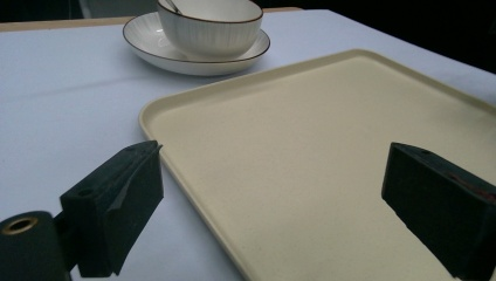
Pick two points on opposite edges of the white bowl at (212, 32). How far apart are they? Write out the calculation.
Real size: about 10.0 cm
Opposite edges: (164, 29), (259, 29)
Apparent size = 259 - 164 = 95 px
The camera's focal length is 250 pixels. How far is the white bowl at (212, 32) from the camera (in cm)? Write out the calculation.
Depth = focal length * real size / apparent size = 250 * 10.0 / 95 = 26.3 cm
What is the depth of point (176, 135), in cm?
21.8
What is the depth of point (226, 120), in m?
0.244
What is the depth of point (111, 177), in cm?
6.7
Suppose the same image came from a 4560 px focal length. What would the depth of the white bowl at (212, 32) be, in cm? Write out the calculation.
Depth = focal length * real size / apparent size = 4560 * 10.0 / 95 = 480.0 cm
